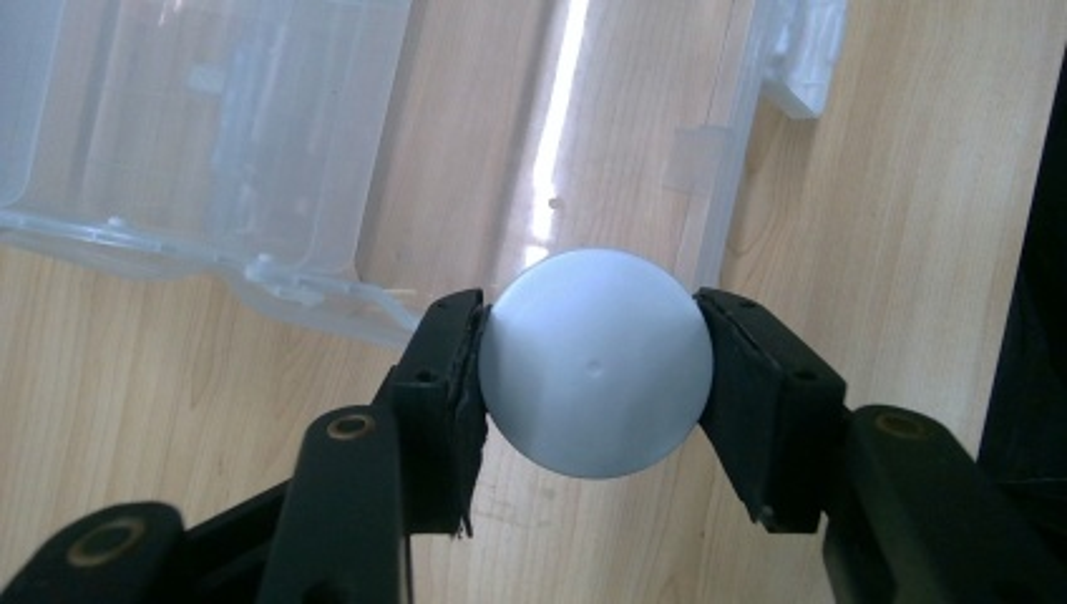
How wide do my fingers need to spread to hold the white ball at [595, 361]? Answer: 0.038 meters
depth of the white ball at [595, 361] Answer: 0.086 meters
